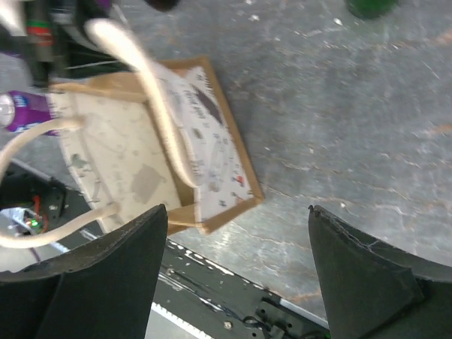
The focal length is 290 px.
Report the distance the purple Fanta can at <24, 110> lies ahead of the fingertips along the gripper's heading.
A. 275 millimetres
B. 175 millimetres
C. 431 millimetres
A.

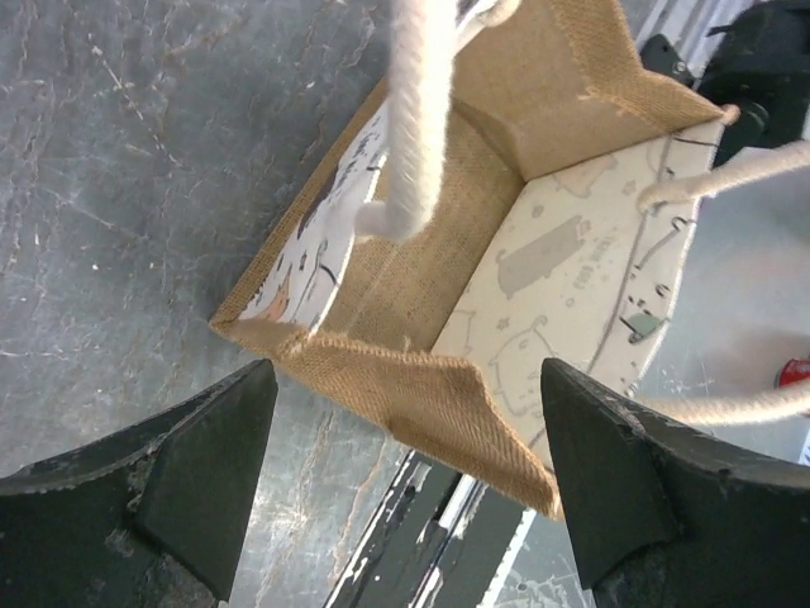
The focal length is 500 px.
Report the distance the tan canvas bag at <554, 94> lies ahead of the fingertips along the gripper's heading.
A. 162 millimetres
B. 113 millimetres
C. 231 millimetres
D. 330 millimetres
A.

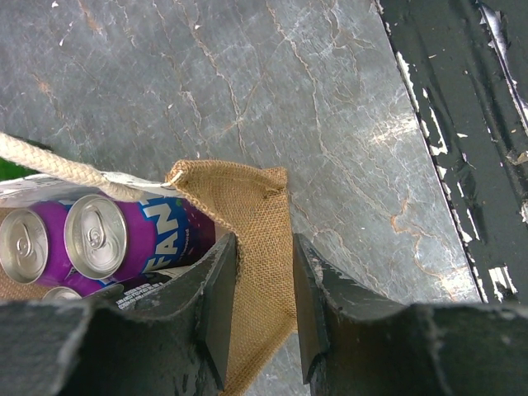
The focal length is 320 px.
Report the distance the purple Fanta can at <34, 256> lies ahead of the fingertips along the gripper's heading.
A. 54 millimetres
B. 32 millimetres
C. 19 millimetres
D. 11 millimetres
B.

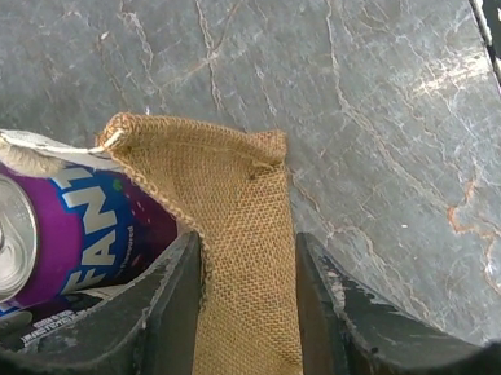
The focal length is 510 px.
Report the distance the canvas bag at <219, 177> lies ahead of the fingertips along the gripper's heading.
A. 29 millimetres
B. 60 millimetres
B.

